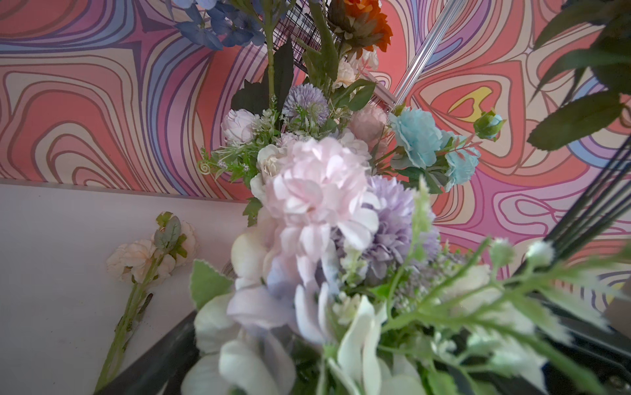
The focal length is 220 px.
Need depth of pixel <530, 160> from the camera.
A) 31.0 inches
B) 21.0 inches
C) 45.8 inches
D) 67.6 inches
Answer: B
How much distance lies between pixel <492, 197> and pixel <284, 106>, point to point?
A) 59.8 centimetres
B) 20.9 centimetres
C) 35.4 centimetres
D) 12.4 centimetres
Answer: A
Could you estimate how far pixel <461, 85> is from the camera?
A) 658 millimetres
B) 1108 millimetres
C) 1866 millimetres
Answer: A
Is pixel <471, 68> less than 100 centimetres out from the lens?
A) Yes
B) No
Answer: A
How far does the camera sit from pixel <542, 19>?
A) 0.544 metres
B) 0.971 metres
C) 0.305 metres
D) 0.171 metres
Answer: A
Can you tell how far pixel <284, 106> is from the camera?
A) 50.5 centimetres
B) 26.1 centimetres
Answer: B
